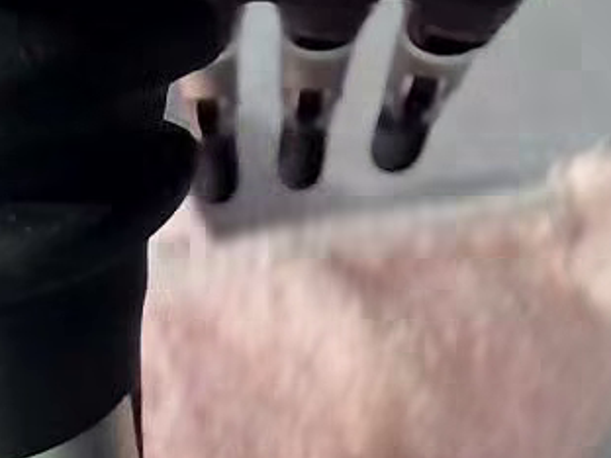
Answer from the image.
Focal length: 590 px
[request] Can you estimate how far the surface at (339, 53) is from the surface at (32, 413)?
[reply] 9.6 cm
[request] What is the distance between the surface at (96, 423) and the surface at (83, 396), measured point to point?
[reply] 0.6 cm
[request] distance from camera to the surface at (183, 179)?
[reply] 6.4 cm
